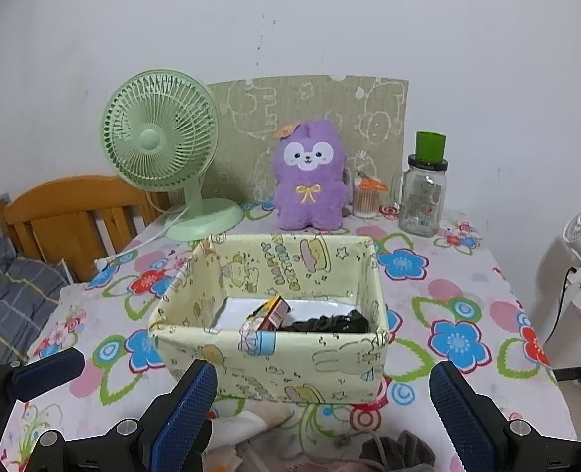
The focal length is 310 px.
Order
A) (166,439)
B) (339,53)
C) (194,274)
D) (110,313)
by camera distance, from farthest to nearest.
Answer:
1. (339,53)
2. (110,313)
3. (194,274)
4. (166,439)

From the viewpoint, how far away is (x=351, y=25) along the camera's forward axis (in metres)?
0.49

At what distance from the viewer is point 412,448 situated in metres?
0.17

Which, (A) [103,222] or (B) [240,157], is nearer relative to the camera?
(B) [240,157]

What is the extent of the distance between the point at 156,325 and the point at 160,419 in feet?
0.56

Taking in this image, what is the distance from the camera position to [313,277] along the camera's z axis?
352 mm

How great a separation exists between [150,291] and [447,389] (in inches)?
17.34

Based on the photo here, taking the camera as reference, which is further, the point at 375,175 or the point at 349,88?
the point at 375,175

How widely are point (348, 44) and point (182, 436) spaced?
0.64m

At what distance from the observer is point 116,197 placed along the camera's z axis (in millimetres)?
727

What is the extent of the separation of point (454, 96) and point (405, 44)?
146mm

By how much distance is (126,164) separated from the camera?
461 millimetres

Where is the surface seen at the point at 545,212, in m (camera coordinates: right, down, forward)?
(0.625, -0.087, 0.562)

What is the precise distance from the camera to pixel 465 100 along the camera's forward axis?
51.1 cm

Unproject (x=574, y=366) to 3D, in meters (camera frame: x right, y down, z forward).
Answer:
(1.214, 0.510, 0.779)

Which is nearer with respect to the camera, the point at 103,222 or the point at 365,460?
the point at 365,460

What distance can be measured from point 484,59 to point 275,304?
2.037 ft

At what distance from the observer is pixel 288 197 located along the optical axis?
0.55m

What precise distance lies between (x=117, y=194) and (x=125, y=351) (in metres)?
0.54

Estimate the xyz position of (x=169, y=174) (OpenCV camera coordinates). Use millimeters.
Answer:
(-203, -107, 478)

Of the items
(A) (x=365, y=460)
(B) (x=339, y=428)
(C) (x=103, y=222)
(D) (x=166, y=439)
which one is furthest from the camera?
(C) (x=103, y=222)

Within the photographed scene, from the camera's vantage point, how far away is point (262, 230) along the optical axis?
0.58 m

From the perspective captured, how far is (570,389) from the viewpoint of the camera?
772 millimetres
